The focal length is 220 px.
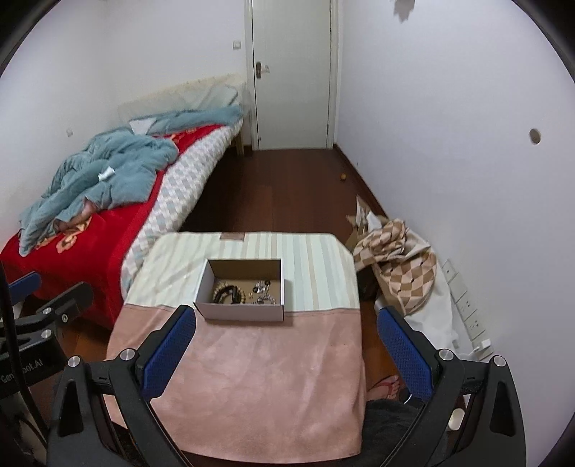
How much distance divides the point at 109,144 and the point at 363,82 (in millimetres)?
1827

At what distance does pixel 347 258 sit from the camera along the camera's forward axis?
0.578m

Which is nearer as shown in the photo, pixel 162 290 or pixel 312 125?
pixel 162 290

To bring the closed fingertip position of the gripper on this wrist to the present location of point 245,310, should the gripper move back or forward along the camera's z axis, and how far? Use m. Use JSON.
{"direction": "forward", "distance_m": 0.292}

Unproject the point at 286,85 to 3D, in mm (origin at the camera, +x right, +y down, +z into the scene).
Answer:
(5, -1674, 1900)

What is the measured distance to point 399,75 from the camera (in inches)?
33.29

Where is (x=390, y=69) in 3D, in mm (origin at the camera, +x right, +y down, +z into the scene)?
(634, -1055, 914)

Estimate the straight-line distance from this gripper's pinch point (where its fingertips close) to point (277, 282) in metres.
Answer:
0.406

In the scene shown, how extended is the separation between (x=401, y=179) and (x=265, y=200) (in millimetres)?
967

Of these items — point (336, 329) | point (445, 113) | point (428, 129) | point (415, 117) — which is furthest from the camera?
point (415, 117)

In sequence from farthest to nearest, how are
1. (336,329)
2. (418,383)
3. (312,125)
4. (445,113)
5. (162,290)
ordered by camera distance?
(312,125)
(445,113)
(162,290)
(336,329)
(418,383)

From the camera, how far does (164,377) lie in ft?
0.232

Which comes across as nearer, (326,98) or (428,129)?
(428,129)

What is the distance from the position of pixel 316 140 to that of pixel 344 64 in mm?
999

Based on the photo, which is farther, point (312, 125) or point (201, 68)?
point (312, 125)

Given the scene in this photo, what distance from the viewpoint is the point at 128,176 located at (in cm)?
74.8

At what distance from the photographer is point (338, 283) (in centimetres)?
52.6

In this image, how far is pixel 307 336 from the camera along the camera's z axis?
432 millimetres

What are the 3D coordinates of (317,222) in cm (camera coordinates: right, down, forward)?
(20.8, -14.1, 144.1)

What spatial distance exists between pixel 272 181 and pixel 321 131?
104.1cm

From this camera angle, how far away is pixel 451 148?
0.649m

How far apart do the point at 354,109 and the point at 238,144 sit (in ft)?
4.242

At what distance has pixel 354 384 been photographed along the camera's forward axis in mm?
349

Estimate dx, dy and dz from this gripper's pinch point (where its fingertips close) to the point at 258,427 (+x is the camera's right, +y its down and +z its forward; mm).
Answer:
(-50, 290, 162)

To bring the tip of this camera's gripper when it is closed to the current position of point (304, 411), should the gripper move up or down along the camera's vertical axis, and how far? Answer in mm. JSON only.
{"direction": "down", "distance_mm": 265}

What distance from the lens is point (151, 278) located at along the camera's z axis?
1.740 ft

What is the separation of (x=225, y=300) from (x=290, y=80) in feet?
7.555
